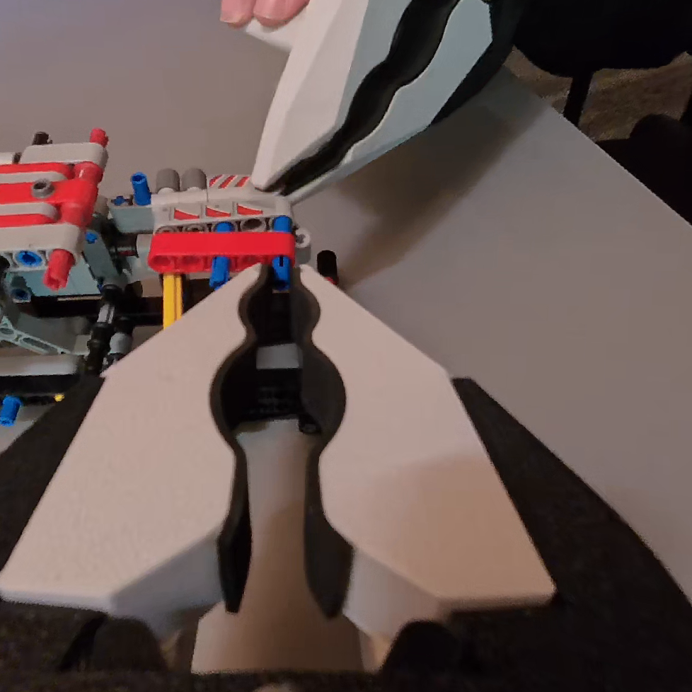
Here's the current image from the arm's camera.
Input: What's the camera depth reading for the grey table located at (554, 388)?
(A) 44 cm
(B) 30 cm
(C) 66 cm
(D) 20 cm
Output: (D) 20 cm
Input: I need to know which is nearer the camera, pixel (480, 497) or the red beam located at (223, 250).
(A) the red beam located at (223, 250)
(B) pixel (480, 497)
Output: (B) pixel (480, 497)
Input: For this image, determine the depth of pixel (584, 499).
(A) 17 cm
(B) 38 cm
(C) 8 cm
Output: (C) 8 cm
Input: Where along the depth axis is pixel (560, 85), counting from the camera?
(A) 37 cm
(B) 59 cm
(C) 150 cm
(D) 94 cm
Output: (C) 150 cm
Input: Pixel (110, 88) is further than pixel (354, 485) by how much?
(A) 12 cm
(B) 25 cm
Output: (B) 25 cm
Input: Estimate depth: pixel (32, 211).
(A) 14 cm
(B) 8 cm
(C) 23 cm
(D) 38 cm
Output: (A) 14 cm
Input: How far away does pixel (303, 446) sit from the point where this was shot?
(A) 19 cm
(B) 12 cm
Output: (A) 19 cm
